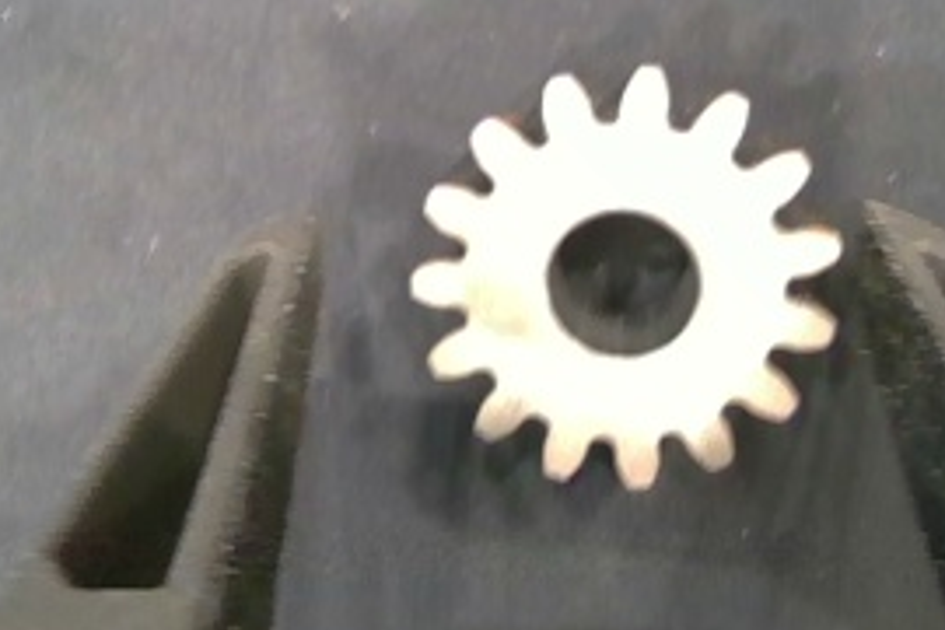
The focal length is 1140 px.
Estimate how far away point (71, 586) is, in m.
0.080
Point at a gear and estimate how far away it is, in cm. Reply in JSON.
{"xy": [642, 169], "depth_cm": 11.7}
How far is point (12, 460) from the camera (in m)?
0.153
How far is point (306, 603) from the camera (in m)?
0.151
